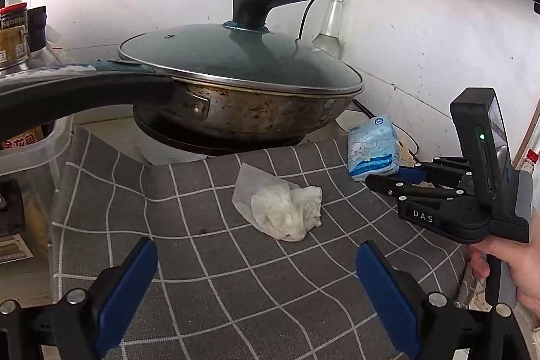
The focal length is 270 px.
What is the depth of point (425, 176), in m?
0.242
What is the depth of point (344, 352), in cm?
12.8
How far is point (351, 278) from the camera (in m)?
0.178
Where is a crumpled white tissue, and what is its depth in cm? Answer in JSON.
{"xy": [286, 206], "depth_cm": 22.3}
